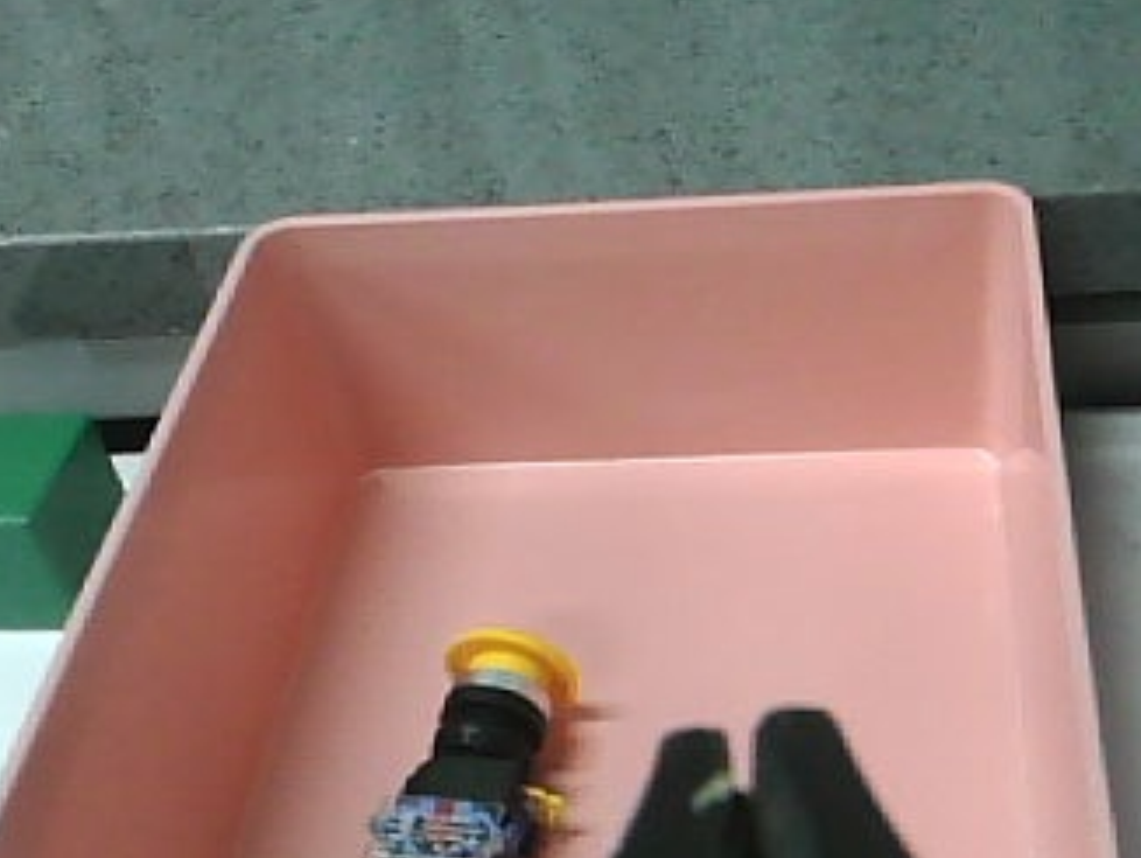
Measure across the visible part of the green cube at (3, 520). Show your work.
Actual span: about 6.6 cm
Edge pixels: (3, 418), (3, 628)
Apparent span = 628 - 418 = 210 px
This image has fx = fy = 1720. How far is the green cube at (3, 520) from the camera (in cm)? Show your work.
Depth = focal length * actual span / apparent span = 1720 * 6.6 / 210 = 54.1 cm
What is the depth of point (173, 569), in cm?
45.1
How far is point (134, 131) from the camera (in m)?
0.588
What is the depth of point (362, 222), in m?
0.519
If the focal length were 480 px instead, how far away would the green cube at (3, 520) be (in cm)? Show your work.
Depth = focal length * actual span / apparent span = 480 * 6.6 / 210 = 15.1 cm
